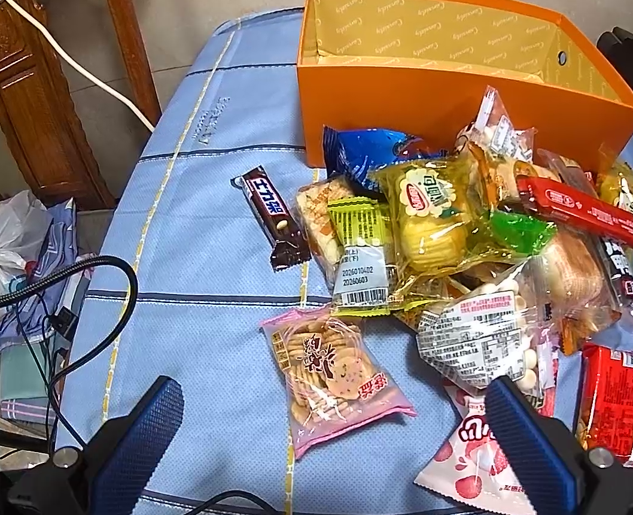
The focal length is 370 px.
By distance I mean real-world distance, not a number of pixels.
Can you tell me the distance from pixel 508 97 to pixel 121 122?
80.6cm

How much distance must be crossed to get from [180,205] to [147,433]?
303 millimetres

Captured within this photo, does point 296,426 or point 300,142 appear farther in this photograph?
point 300,142

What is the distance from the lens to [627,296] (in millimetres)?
194

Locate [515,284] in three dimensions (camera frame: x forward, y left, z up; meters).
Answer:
(0.207, -0.125, -0.016)

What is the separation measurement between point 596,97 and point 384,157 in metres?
0.195

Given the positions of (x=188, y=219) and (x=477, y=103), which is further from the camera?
(x=188, y=219)

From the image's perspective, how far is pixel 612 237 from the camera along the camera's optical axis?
203mm

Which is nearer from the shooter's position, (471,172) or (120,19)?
(471,172)

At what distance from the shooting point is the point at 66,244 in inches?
24.18

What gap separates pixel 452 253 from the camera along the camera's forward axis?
0.690ft

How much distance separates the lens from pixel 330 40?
40.3 centimetres

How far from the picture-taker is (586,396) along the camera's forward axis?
0.700ft

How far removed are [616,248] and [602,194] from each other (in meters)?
0.081

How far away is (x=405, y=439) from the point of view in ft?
0.800

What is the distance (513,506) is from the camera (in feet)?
0.578

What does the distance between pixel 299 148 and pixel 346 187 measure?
0.370 ft

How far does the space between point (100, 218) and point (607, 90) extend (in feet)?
2.728

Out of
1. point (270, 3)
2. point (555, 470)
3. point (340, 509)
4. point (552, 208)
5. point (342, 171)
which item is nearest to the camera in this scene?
point (555, 470)

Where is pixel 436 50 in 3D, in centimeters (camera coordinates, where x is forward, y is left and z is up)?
(39.9, -14.8, 26.7)

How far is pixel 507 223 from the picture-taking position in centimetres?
19.6

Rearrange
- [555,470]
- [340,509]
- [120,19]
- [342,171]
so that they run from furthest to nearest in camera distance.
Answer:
[120,19] → [342,171] → [340,509] → [555,470]

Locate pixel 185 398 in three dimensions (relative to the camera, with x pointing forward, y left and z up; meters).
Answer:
(0.269, 0.107, -0.112)
